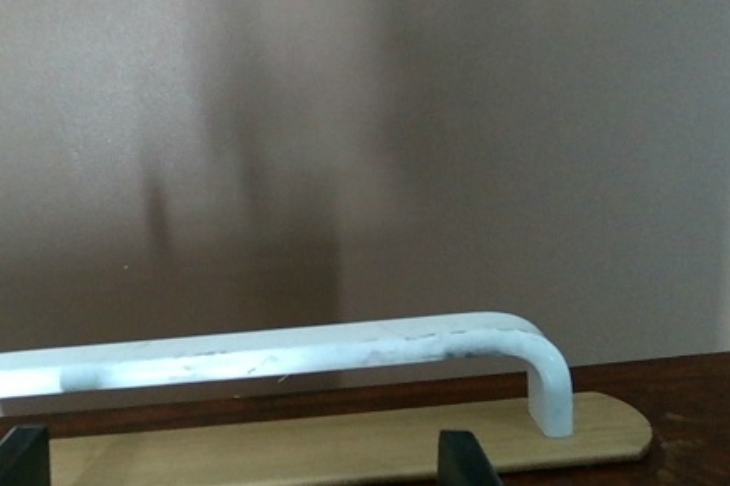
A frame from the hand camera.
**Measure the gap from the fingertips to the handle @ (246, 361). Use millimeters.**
21 millimeters

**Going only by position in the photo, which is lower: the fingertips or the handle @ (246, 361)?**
the fingertips

